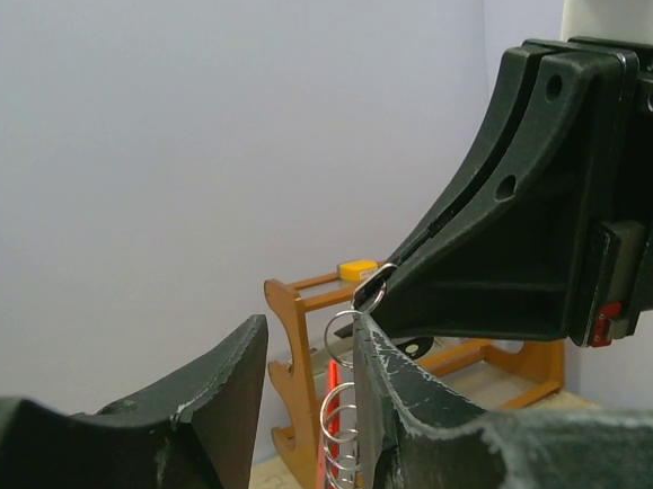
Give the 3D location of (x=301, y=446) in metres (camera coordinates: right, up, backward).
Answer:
(-0.034, -0.276, -0.593)

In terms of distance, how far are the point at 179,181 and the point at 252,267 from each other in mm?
170

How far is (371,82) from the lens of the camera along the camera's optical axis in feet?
2.498

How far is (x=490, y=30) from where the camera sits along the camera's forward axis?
84.9 cm

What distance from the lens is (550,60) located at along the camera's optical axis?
0.135 meters

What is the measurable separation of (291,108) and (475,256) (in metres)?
0.593

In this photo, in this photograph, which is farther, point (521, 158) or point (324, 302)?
point (324, 302)

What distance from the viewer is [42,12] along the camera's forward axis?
0.548 metres

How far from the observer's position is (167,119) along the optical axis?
0.624 meters

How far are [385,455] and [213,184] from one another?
62.9cm

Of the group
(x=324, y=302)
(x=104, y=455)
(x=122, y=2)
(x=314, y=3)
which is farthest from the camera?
(x=314, y=3)

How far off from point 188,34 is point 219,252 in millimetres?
317

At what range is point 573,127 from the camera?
0.446ft

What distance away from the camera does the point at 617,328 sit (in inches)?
5.97

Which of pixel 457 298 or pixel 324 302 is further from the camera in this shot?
pixel 324 302

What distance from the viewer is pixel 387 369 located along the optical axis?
0.098 meters

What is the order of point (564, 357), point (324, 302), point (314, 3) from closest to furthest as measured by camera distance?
point (324, 302) < point (314, 3) < point (564, 357)

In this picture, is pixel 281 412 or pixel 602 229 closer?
pixel 602 229

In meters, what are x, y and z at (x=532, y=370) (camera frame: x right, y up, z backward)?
(0.391, -0.239, -0.817)

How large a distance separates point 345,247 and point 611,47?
63.8 centimetres

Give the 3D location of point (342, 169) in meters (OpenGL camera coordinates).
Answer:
(0.027, 0.128, -0.754)

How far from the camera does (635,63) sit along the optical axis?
12.2cm

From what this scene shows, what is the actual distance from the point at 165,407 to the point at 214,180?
0.618m
